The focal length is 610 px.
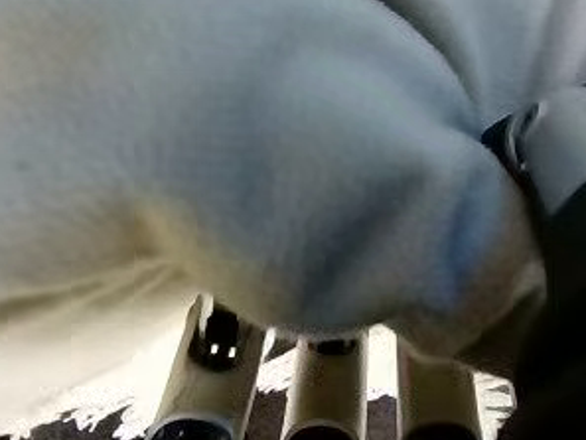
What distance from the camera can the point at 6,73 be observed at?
3.02 inches

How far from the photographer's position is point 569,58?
0.328 feet

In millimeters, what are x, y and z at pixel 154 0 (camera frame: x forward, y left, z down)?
(76, 16, -27)

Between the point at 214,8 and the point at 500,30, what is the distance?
0.164 ft

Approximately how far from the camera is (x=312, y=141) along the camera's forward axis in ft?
0.250

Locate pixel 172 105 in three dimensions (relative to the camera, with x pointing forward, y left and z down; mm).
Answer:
(77, 14, -14)

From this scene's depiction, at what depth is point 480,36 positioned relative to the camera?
0.096 metres

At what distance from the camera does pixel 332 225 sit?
3.03 inches

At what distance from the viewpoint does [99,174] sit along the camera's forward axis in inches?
3.09

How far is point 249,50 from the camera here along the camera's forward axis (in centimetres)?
7.7

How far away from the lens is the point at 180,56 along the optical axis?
7.6cm

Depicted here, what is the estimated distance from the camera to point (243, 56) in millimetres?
77

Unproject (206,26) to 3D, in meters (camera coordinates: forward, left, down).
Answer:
(0.076, 0.010, -0.024)
